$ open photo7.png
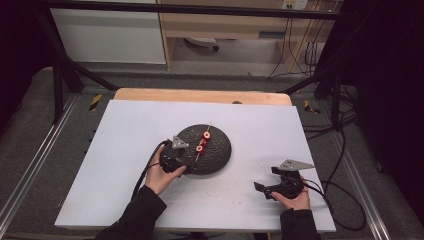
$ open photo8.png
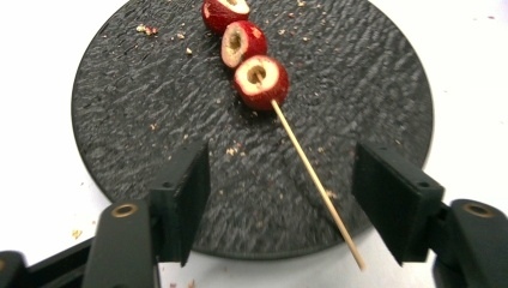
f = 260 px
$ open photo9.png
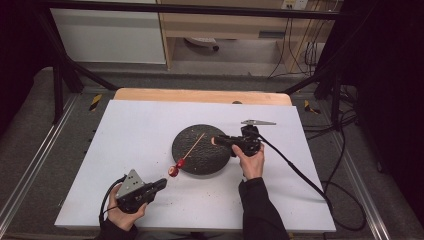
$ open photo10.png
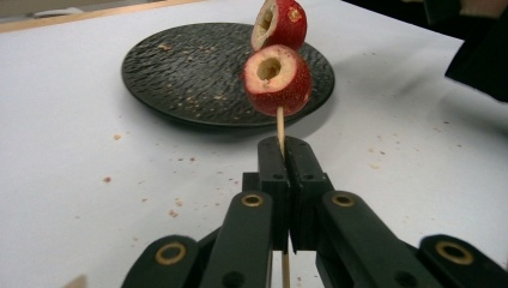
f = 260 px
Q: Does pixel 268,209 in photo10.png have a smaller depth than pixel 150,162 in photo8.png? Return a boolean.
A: True
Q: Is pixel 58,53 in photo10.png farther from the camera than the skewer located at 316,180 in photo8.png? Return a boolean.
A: True
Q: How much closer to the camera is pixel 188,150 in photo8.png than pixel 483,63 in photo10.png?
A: 147 mm.
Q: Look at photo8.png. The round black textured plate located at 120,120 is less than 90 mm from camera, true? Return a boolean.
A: False
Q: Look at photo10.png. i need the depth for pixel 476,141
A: 242 mm.
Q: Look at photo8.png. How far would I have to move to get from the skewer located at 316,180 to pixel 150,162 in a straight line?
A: 85 mm.
